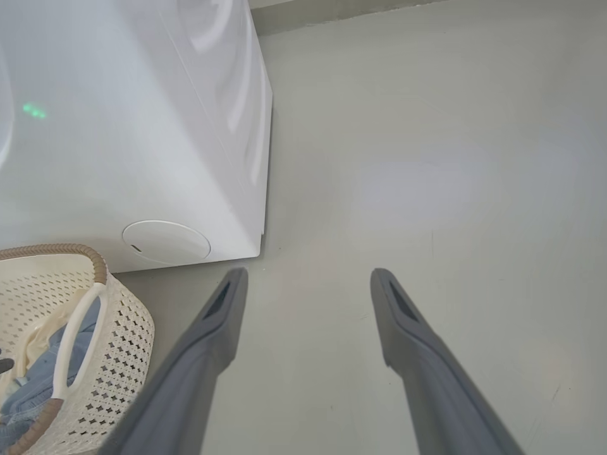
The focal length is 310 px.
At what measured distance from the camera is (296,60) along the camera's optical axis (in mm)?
696

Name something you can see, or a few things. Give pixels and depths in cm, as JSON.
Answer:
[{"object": "washing machine", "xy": [116, 126], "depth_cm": 23.4}, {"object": "round cover", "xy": [165, 242], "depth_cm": 36.8}]

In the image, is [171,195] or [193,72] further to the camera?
[171,195]

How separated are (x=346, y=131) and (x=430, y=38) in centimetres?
32.2

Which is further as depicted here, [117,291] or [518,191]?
[518,191]

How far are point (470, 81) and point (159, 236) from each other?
1.865 feet

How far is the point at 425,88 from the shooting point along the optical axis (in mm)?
555

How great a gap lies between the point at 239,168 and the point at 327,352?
0.763 ft

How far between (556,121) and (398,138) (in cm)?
23.1

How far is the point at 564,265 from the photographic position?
0.34 metres

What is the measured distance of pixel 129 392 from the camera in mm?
327

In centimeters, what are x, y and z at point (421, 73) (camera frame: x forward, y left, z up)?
(58.2, -22.3, 29.2)

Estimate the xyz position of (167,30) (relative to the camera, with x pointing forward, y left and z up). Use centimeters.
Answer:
(22.6, 10.3, 15.0)

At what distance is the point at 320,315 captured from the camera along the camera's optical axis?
36.5 centimetres

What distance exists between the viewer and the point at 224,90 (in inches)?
13.52

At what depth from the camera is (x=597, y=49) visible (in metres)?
0.53

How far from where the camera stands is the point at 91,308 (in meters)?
0.30

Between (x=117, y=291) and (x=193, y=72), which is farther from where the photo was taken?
(x=117, y=291)
